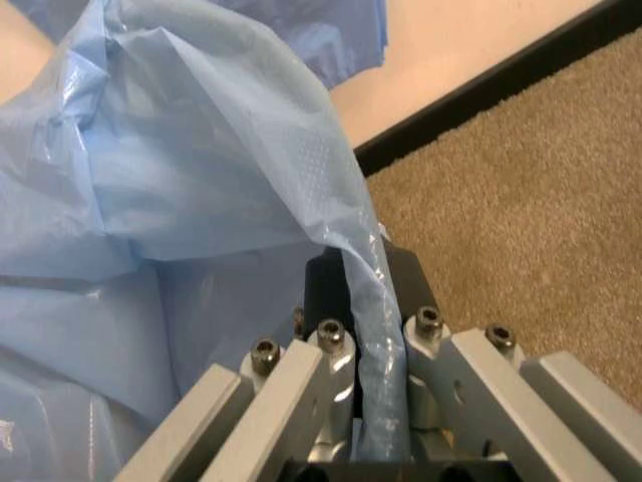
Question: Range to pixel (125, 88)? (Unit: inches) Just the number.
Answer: 4.8

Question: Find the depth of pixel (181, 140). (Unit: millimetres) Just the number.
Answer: 123

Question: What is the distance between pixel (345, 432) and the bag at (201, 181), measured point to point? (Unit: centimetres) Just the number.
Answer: 8.8

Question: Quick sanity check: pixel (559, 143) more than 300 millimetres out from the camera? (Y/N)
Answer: Y.

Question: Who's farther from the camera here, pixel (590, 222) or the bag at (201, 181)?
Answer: pixel (590, 222)

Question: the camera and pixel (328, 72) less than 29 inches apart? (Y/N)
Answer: Y.

